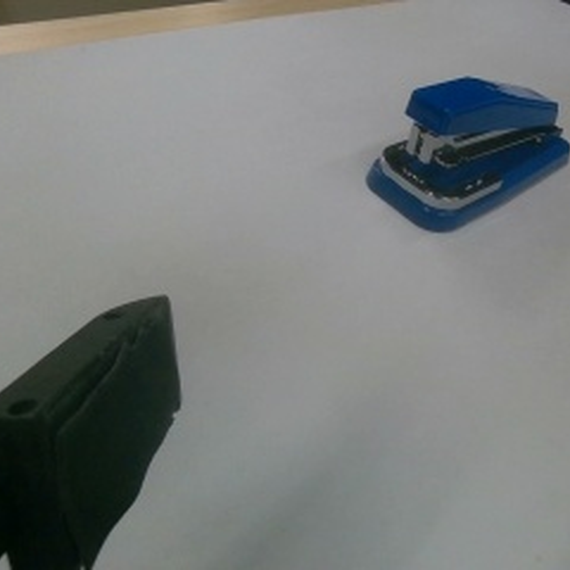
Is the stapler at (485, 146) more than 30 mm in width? yes
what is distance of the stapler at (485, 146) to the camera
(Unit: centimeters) 27.0
